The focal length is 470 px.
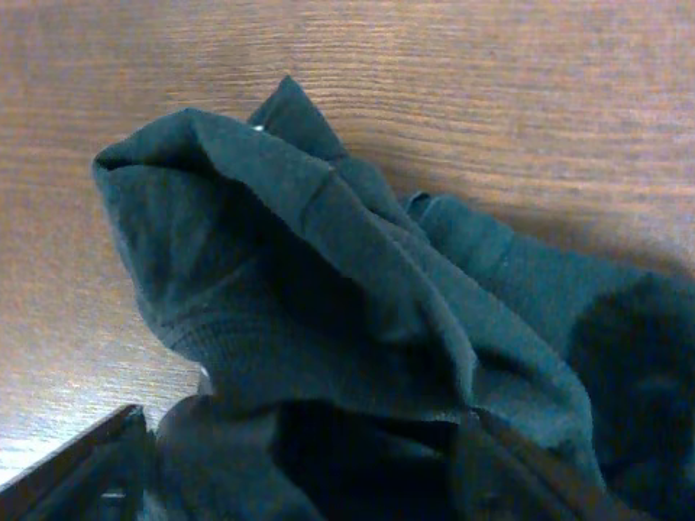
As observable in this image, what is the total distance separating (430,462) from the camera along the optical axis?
106 millimetres

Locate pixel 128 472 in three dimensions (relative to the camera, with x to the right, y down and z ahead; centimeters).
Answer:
(-3.9, 3.8, 8.0)

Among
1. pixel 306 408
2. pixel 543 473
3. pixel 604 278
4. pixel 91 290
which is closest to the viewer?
pixel 543 473

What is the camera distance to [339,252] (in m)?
0.106

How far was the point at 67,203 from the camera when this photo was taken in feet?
0.778

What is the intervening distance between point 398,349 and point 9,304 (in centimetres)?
23.4

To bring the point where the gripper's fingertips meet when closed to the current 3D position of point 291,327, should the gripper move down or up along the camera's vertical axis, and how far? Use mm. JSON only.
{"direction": "up", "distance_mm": 18}

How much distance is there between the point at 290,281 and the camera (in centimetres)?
11.4

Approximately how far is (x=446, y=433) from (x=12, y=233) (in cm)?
25.3

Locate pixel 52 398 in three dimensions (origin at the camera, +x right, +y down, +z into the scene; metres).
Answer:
(-0.154, 0.073, 0.231)

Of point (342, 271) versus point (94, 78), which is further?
point (94, 78)

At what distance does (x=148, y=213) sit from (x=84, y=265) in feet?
0.503

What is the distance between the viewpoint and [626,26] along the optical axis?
0.208 meters

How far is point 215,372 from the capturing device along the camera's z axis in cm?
10.9

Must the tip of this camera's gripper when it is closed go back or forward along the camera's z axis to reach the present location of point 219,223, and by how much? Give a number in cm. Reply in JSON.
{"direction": "forward", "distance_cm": 1.9}

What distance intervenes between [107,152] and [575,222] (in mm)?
180

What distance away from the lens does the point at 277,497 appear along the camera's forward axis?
0.091m

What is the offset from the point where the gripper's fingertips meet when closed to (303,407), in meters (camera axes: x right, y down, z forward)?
(0.000, -0.002, 0.010)

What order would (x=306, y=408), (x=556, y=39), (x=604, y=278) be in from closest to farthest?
(x=306, y=408), (x=604, y=278), (x=556, y=39)

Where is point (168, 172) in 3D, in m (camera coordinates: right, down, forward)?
(-0.044, -0.022, 0.112)

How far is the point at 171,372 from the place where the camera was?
223 mm

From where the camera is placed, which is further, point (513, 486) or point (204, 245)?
point (204, 245)

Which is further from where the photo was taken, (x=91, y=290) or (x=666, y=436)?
(x=91, y=290)

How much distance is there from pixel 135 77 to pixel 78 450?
0.223 m

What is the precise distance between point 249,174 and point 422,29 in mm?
150

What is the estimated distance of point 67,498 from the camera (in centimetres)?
6.0

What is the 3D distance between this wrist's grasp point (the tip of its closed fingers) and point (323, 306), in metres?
0.030
